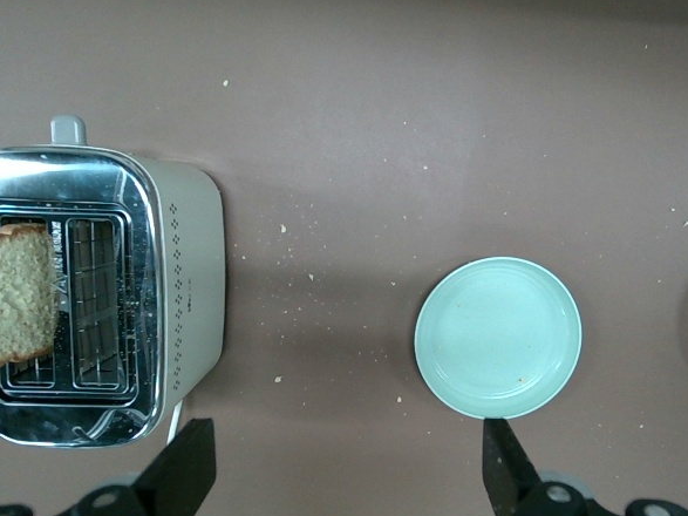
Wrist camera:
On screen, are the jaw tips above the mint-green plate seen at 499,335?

no

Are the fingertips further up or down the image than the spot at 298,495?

up

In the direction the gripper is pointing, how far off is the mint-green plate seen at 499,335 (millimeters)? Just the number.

383

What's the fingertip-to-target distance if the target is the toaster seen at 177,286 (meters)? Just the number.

0.281

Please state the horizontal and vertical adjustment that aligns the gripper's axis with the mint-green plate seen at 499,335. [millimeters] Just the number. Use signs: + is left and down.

-157, 69

